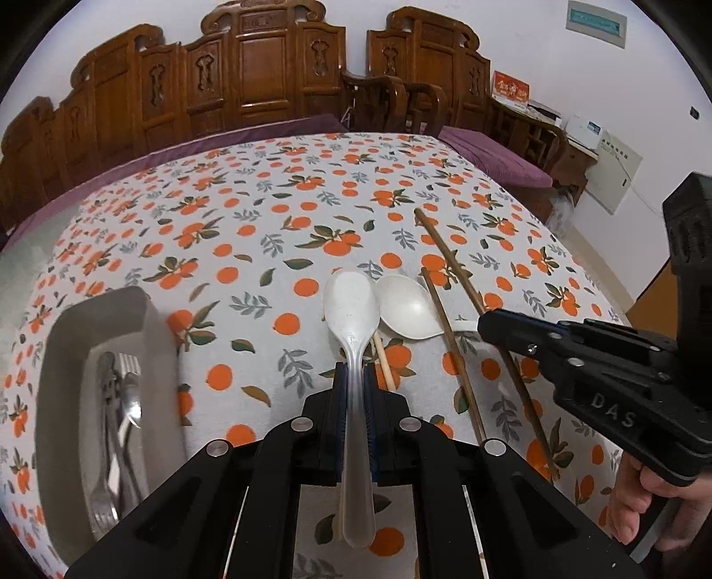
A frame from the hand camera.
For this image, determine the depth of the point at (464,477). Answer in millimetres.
Approx. 64 mm.
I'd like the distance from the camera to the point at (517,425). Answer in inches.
Approx. 6.6 in.
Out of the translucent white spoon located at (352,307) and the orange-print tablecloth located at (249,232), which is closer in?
The translucent white spoon.
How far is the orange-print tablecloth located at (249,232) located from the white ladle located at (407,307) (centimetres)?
Approx. 18.9 cm.
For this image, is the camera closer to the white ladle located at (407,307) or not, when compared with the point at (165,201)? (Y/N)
Y.
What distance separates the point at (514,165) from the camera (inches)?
Approx. 31.4 in.
